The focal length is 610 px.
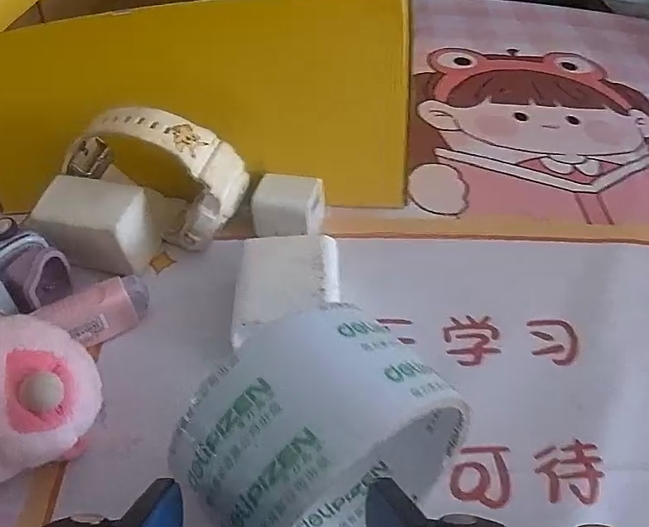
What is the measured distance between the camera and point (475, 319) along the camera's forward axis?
268mm

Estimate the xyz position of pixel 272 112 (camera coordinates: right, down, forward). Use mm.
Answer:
(-23, -71, 283)

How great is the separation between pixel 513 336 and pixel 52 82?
0.804ft

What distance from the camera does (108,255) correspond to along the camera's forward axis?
0.283 m

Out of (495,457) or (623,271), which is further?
(623,271)

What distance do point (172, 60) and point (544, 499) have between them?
0.783 ft

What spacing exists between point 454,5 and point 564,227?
0.310m

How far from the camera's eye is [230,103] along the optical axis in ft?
0.921

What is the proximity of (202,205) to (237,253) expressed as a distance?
0.038m

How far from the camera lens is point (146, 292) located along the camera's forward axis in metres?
0.268

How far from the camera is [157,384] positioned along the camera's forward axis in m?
0.250

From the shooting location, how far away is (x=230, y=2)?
0.801 feet

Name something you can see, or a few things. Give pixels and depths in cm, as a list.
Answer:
- pink tube [105,308]: 25.4 cm
- cream watch [166,158]: 28.4 cm
- open yellow box [200,66]: 26.7 cm

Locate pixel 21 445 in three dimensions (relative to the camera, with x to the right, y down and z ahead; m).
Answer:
(-0.104, 0.061, 0.188)

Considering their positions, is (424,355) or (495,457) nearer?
(495,457)

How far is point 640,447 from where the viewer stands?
0.217m

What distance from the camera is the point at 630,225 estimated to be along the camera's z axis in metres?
0.309

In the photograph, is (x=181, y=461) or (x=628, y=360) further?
(x=628, y=360)
